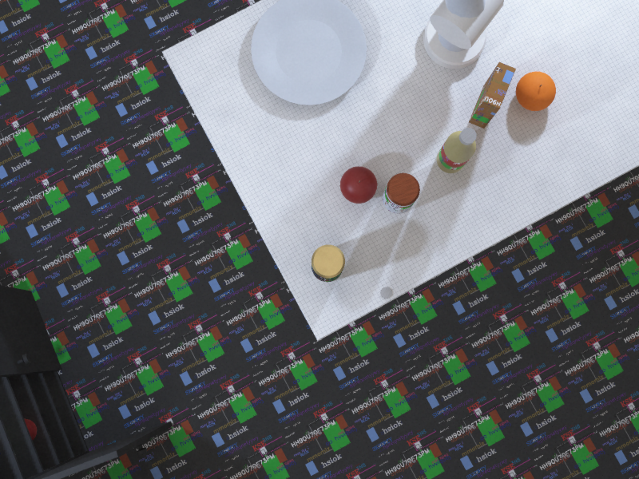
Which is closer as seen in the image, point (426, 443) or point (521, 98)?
point (521, 98)

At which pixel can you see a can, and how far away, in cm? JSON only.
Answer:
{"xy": [327, 263], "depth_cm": 185.8}

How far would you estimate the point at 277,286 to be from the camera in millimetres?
2821

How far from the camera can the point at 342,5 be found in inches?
79.42

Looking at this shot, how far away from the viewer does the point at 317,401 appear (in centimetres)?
278.4

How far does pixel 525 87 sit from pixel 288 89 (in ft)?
1.609

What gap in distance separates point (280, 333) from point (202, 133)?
25.39 inches

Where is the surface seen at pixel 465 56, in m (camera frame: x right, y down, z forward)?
(0.306, -0.384, 1.996)

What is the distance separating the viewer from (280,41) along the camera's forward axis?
2.029 m

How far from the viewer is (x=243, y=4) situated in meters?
2.915

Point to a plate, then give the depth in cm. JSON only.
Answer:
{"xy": [308, 50], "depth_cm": 202.7}

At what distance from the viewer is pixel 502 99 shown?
1845 mm

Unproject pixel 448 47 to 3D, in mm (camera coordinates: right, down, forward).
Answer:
(269, -400, 1983)

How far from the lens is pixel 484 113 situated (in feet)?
6.278

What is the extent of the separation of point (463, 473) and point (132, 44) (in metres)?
1.620

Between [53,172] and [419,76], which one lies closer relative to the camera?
[419,76]

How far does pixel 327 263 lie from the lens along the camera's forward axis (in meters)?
1.858

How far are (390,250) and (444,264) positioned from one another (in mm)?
117
